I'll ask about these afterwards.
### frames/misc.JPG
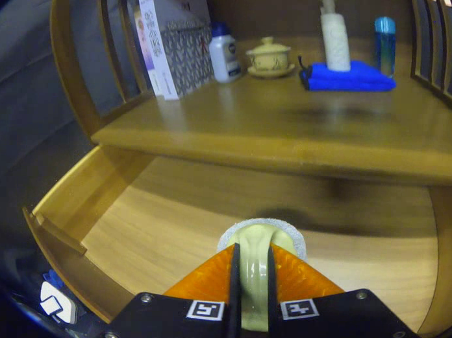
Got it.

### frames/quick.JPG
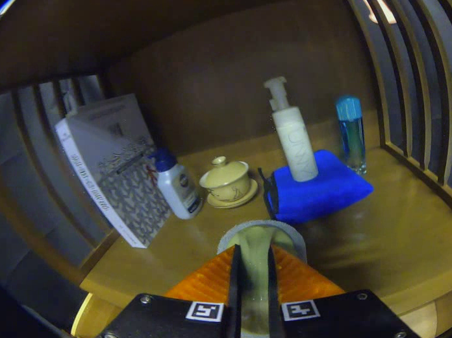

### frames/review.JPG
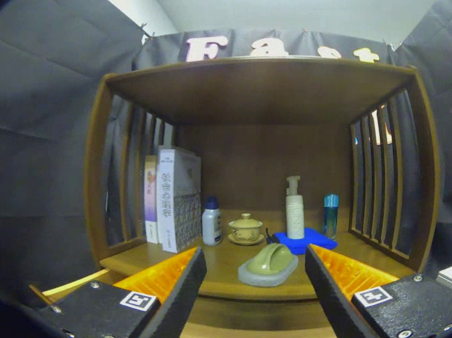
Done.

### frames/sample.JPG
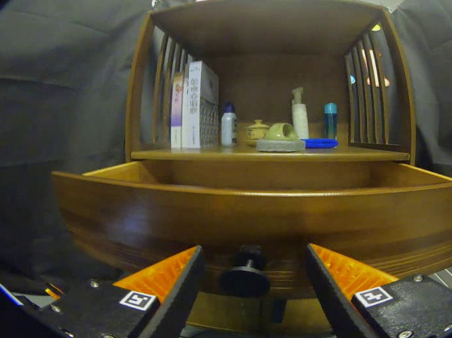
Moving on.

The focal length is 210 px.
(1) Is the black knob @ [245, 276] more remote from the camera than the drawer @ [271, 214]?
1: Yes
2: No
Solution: 2
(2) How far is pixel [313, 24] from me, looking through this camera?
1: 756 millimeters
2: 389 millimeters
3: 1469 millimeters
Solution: 2
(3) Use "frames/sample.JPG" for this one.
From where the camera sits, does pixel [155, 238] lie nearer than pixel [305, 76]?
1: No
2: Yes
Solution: 2
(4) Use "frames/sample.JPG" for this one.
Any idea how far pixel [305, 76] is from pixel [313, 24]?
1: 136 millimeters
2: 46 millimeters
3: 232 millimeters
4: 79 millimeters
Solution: 3
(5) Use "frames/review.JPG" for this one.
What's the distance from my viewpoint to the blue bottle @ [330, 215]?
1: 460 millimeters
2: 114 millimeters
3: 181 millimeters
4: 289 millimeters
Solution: 1
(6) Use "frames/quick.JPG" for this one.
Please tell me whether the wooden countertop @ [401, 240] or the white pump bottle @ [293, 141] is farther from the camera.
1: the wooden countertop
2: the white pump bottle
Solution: 2
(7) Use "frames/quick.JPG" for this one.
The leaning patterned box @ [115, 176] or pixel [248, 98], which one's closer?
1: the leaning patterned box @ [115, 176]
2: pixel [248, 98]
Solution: 1
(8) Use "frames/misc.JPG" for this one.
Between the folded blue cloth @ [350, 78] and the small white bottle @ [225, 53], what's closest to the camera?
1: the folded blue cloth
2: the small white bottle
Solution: 1
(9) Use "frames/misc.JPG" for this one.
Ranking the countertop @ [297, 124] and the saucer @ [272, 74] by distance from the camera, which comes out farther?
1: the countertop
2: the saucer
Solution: 2
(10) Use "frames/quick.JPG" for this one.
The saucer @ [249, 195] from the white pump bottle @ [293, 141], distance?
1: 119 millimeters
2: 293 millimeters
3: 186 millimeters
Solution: 1
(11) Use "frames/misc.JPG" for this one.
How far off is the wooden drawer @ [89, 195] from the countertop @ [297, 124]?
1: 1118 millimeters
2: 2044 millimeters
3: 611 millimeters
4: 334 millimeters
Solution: 4
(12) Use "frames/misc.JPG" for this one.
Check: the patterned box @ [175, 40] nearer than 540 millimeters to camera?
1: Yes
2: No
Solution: 1
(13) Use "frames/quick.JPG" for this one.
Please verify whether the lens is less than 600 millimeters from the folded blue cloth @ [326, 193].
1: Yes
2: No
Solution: 1
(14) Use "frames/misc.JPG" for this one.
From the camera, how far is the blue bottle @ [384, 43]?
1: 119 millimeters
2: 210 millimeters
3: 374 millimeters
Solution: 2
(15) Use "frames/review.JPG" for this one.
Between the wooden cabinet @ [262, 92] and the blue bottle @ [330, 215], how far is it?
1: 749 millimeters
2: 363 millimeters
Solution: 2
